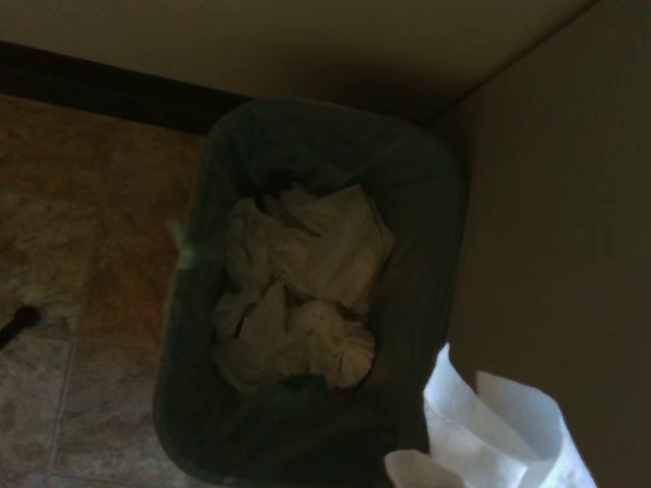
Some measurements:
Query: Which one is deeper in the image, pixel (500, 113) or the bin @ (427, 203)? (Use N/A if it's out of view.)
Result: the bin @ (427, 203)
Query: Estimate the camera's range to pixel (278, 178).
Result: about 74.5 cm
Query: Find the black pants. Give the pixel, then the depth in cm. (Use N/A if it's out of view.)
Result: N/A
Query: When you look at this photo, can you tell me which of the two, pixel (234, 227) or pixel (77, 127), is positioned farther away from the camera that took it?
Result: pixel (77, 127)
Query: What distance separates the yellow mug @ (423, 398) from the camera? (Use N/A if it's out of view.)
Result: N/A
